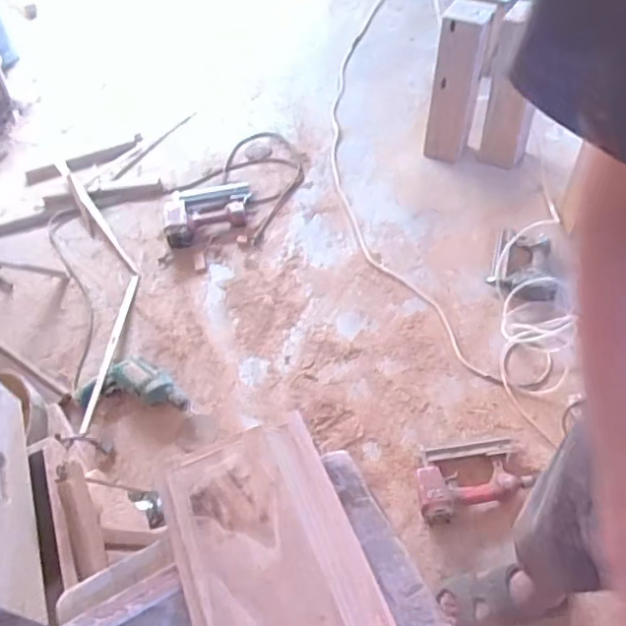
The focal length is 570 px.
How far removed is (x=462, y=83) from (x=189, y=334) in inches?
43.24

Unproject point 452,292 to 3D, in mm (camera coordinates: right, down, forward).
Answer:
(389, -56, 1587)

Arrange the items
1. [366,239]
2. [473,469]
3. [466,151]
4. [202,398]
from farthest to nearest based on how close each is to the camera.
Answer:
[466,151]
[366,239]
[202,398]
[473,469]

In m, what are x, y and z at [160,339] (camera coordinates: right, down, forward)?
(-0.399, 0.069, 1.491)

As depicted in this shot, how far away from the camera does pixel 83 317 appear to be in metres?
1.562

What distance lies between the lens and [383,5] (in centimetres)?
242.1

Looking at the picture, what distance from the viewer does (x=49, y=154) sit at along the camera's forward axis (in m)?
1.975

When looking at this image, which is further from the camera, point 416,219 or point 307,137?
point 307,137

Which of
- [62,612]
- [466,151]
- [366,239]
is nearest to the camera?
[62,612]

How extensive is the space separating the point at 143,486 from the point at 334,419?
18.04 inches

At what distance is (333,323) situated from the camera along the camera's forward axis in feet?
5.019

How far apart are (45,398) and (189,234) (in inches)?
23.36

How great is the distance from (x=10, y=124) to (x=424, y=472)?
1.889m

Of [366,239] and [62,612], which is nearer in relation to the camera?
[62,612]

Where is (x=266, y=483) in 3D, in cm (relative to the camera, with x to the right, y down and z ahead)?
(-4.4, 16.0, 53.2)

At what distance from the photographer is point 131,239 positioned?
5.621 ft

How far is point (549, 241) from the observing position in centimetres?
159.8

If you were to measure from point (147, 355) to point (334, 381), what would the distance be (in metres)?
0.482

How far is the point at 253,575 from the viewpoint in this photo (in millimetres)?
485

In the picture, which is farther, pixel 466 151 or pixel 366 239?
pixel 466 151

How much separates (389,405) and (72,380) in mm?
811

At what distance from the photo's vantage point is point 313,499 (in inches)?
20.74

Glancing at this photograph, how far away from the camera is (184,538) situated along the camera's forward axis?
50.7 centimetres
